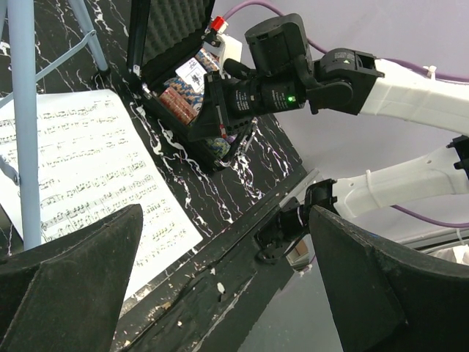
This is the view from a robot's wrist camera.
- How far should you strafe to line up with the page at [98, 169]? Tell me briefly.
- 7.2 inches left, approximately.
